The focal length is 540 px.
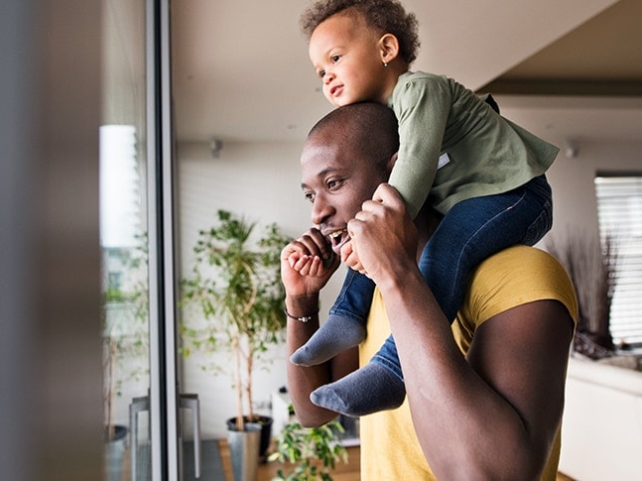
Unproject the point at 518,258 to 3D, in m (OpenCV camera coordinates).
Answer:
(0.22, 0.02, 0.63)

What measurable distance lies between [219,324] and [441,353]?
13.5 feet

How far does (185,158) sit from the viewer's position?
458cm

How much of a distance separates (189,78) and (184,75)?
0.05 meters

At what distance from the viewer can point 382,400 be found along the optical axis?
540 mm

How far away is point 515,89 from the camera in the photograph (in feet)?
12.5

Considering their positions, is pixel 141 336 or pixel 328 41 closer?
pixel 328 41

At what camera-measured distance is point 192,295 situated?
4097 millimetres

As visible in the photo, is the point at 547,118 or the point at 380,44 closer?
the point at 380,44

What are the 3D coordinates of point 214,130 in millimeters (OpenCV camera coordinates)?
(-857, -886, 4321)

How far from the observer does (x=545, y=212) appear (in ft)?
2.26

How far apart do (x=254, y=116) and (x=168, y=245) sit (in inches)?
105

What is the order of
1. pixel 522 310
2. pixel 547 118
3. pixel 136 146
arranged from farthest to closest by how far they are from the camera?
pixel 547 118 > pixel 136 146 > pixel 522 310

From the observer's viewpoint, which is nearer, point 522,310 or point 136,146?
point 522,310

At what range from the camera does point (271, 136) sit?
4.56 meters

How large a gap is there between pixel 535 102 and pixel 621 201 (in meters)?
2.10

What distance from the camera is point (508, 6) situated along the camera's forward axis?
7.75 feet

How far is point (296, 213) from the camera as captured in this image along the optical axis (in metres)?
4.72

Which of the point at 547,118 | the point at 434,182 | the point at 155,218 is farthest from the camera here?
the point at 547,118

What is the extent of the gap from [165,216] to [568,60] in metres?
3.16

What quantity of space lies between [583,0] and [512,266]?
2200 mm

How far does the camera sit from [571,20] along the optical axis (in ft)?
8.34

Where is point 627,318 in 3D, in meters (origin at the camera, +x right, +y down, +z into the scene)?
(2.87, 0.74, 5.30)
